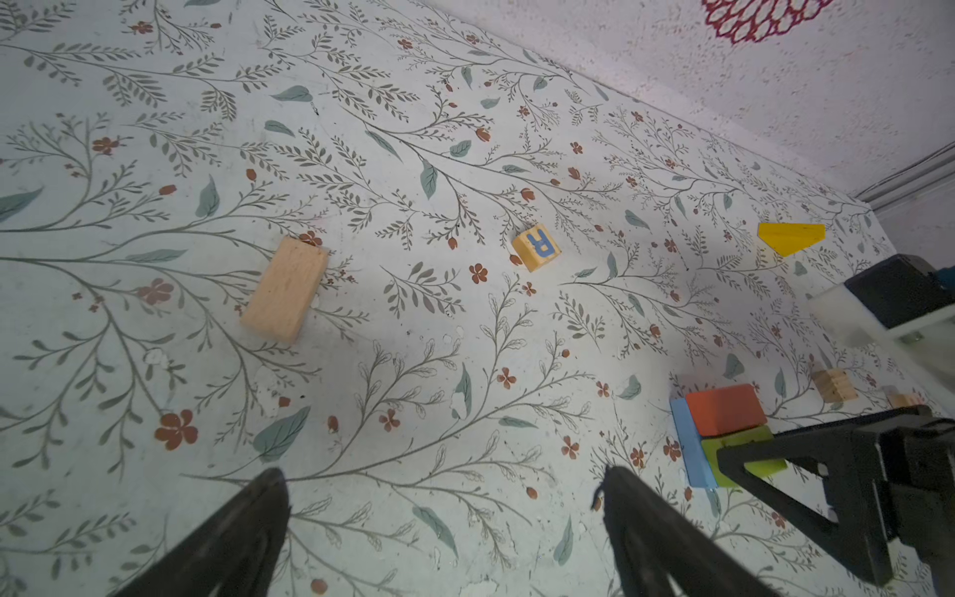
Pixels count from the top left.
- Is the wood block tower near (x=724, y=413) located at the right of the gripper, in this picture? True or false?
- true
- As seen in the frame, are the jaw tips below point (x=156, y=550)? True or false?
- False.
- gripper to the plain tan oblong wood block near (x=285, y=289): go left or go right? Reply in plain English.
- With respect to the fingers, the plain tan oblong wood block near (x=285, y=289) is located on the left.
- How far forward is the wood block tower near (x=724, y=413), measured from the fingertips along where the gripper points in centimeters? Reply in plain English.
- Along where the gripper points, the separation between its tips and the wood block tower near (x=724, y=413) is 12.5 cm.
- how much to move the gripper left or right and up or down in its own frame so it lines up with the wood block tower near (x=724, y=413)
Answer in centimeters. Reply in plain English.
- The sideways and vertical offset from the gripper's axis to the wood block tower near (x=724, y=413) is 21.1 cm right and 10.0 cm down.
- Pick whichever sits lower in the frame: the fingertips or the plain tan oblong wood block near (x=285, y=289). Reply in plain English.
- The fingertips are lower in the frame.
